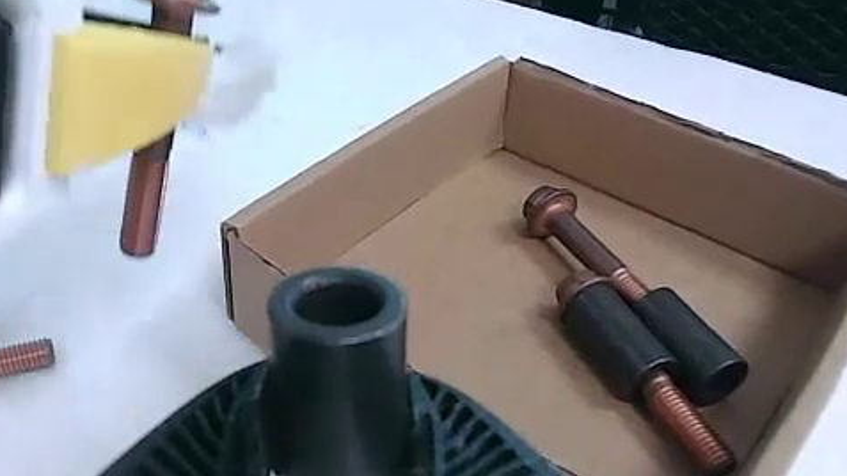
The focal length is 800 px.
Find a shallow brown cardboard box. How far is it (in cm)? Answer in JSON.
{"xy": [782, 249], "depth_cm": 28.2}
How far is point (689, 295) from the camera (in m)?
0.280
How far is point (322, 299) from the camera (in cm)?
12.3
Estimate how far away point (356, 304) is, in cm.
12.4
